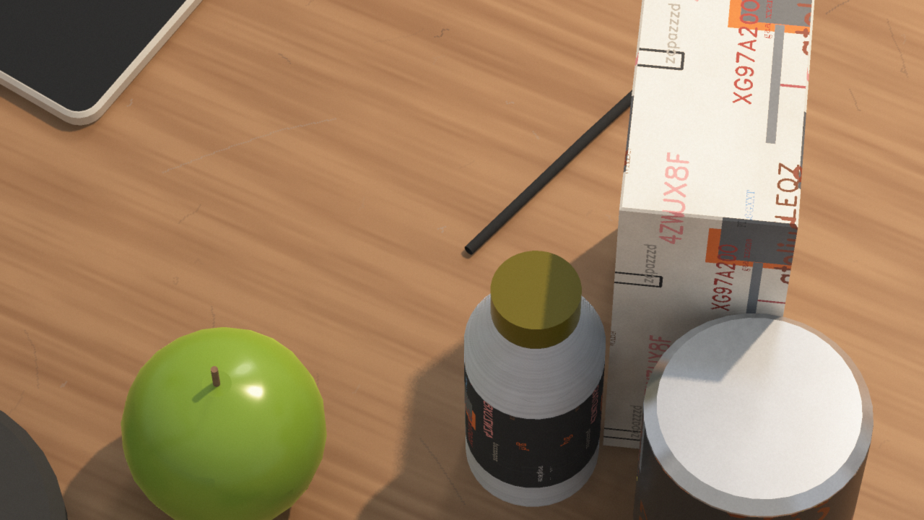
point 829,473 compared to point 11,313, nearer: Point 829,473.
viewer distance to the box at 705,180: 94 centimeters.
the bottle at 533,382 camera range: 99 centimeters.
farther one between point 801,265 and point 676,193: Point 801,265.
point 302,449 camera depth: 102 centimeters.
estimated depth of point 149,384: 102 centimeters.
